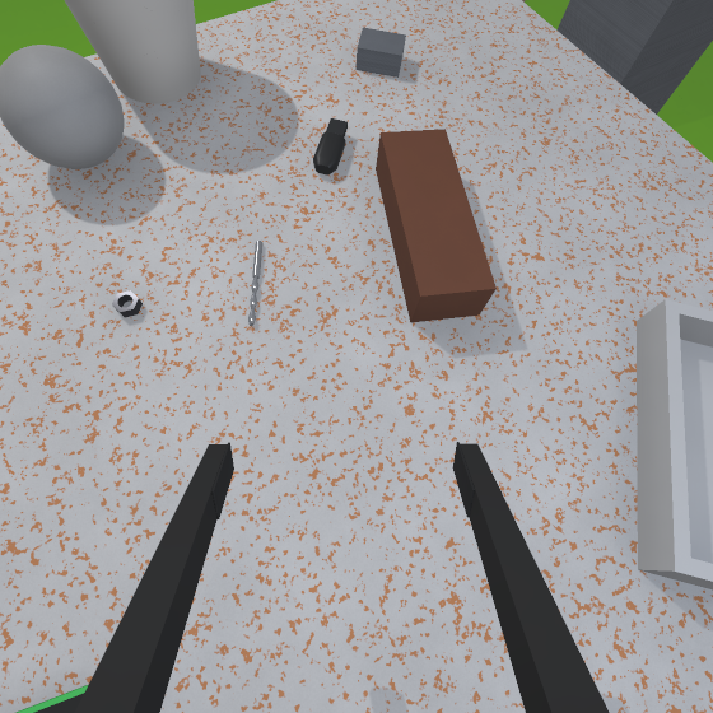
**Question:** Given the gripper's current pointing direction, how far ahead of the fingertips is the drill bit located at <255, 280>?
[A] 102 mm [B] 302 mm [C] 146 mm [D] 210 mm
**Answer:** C

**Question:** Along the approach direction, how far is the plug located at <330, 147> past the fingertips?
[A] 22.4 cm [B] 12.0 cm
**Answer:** A

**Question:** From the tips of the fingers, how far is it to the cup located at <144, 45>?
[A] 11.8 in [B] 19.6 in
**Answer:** A

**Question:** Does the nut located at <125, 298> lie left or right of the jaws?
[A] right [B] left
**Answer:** B

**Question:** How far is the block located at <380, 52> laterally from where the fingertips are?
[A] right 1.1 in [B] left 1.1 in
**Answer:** A

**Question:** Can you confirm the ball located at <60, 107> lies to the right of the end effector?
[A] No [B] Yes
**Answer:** A

